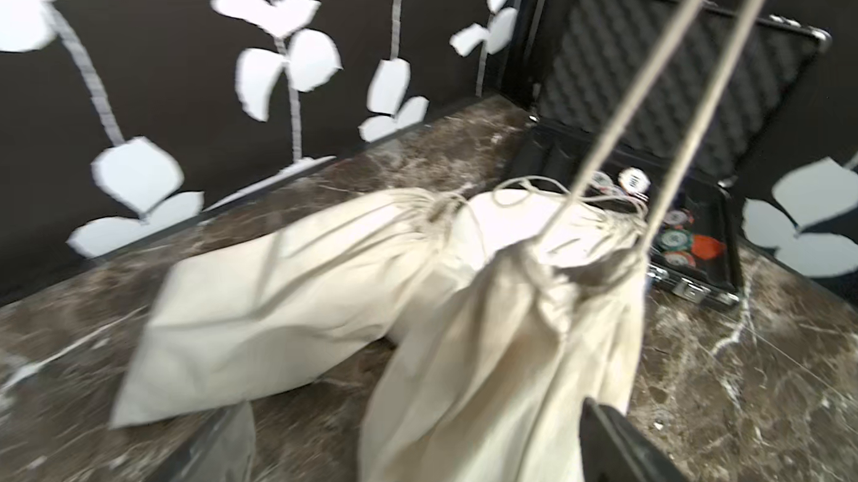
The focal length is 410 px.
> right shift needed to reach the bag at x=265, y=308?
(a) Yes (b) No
b
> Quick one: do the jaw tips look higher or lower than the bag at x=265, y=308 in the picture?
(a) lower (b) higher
a
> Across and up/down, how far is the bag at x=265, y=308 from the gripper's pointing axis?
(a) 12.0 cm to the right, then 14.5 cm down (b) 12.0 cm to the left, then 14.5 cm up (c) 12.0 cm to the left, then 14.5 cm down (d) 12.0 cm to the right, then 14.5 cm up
c
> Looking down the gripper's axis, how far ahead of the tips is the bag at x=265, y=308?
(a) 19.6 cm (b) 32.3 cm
a
